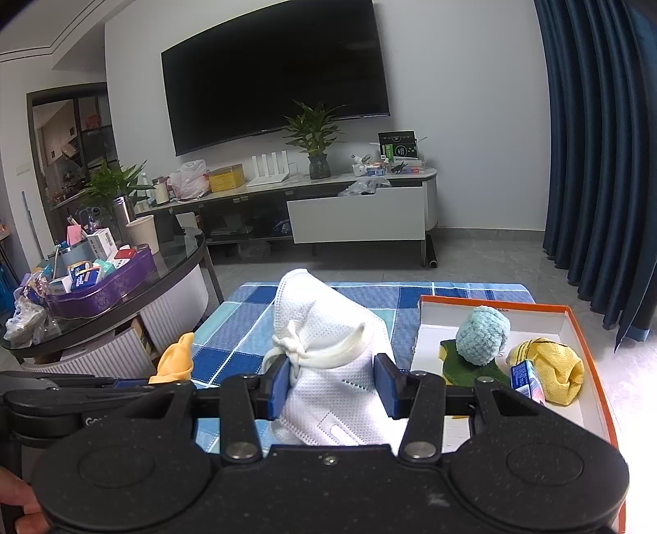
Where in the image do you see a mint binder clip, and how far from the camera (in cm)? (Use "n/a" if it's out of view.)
n/a
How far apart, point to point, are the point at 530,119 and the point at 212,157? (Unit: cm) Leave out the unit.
190.3
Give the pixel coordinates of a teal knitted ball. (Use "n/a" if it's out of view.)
482,335
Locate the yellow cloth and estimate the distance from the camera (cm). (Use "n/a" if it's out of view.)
554,365, 25.9 centimeters
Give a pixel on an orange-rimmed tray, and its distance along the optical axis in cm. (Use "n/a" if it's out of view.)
587,358, 25.4 centimeters
